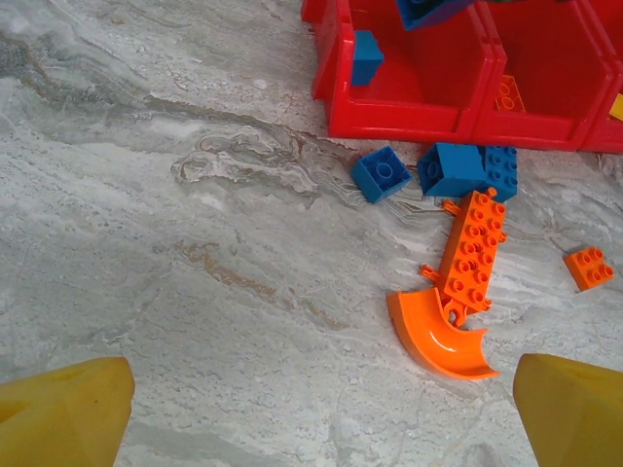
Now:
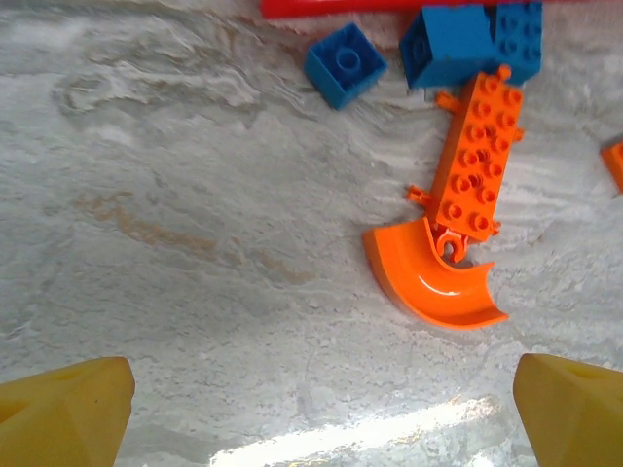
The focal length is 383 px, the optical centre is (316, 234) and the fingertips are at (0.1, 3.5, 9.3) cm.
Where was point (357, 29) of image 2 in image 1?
[391, 151]
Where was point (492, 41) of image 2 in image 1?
[483, 169]
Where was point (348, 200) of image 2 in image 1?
[376, 270]
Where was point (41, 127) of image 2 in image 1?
[160, 189]
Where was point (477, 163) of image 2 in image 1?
[474, 252]
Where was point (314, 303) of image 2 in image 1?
[347, 347]
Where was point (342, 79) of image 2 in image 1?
[380, 183]
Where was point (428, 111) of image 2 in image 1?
[437, 213]
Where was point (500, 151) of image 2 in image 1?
[491, 245]
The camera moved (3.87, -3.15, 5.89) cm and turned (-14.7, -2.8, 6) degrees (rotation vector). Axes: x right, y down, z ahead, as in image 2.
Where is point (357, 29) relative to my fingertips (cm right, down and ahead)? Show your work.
Match in image 1: (391, 151)
Lens distortion: small
With the camera's turn undone = (391, 151) rotated by (14.7, 2.8, -6) degrees = (404, 28)
Disparity in x = 404 − 357 = 47 px
Pixels from centre = 404 − 316 = 88 px
Depth = (focal length × move right − pixels from centre × move ahead) / disparity = (383 × 3.87 − 88 × 5.89) / 47 = (1482.21 − 518.32) / 47 = 963.89 / 47 = 20.5 cm
Right of the camera = (x − centre x) × depth / focal length = (357 − 316) × 20.5 / 383 = 2.2 cm
Down from the camera = (y − centre y) × depth / focal length = (29 − 234) × 20.5 / 383 = -11.0 cm
Offset = (right, down, depth) − fingertips = (2.2, -11.0, 20.5) − (0.1, 3.5, 9.3) = (2.1, -14.5, 11.2) cm
Is that point where the fingertips would close? no
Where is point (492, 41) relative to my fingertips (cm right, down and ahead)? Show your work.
Match in image 1: (483, 169)
Lens distortion: small
With the camera's turn undone = (483, 169) rotated by (14.7, 2.8, -6) degrees = (508, 37)
Disparity in x = 508 − 492 = 16 px
Pixels from centre = 508 − 316 = 192 px
Depth = (focal length × move right − pixels from centre × move ahead) / disparity = (383 × 3.87 − 192 × 5.89) / 16 = (1482.21 − 1130.88) / 16 = 351.33 / 16 = 22.0 cm
Right of the camera ≈ 10.2 cm
Down from the camera ≈ -11.3 cm
Offset = (right, down, depth) − fingertips = (10.2, -11.3, 22.0) − (0.1, 3.5, 9.3) = (10.1, -14.8, 12.7) cm
Is that point where the fingertips would close? no
